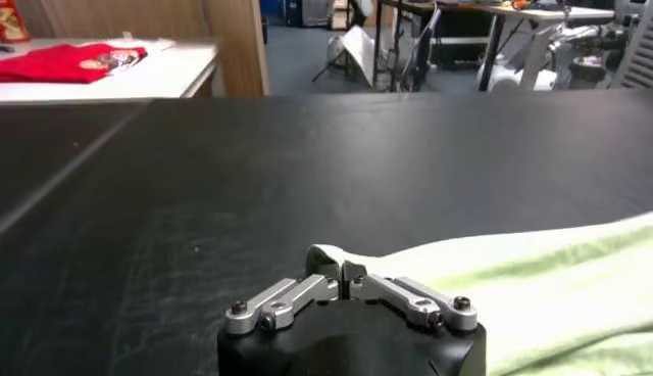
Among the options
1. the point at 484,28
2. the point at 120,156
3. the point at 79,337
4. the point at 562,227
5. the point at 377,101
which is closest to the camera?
the point at 79,337

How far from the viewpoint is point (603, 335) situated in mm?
225

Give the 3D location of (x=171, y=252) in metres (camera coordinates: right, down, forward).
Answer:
(-0.120, 0.049, 0.259)

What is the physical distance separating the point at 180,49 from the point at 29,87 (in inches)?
14.28

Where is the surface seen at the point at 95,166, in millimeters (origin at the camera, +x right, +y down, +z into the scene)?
(-258, -26, 371)

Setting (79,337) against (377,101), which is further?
(377,101)

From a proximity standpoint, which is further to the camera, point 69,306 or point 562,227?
point 562,227

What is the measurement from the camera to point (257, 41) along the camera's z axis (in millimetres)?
899

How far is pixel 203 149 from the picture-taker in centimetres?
40.1

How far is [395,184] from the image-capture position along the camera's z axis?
0.337 m

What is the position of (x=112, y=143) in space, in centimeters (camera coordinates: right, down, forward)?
(-26.7, -5.7, 41.5)

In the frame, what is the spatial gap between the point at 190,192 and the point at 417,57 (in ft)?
6.847

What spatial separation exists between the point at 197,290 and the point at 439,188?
235 millimetres

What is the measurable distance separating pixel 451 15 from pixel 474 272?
392.7 cm

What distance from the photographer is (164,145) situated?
0.409 meters

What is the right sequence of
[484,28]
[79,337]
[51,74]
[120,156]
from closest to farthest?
[79,337]
[120,156]
[51,74]
[484,28]

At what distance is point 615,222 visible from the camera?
278 millimetres

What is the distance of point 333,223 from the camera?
0.948 feet

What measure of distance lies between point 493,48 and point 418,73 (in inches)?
20.02

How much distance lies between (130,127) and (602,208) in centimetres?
55.2

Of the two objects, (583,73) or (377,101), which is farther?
(583,73)

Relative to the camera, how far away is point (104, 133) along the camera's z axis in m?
0.440

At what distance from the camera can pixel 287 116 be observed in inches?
18.73
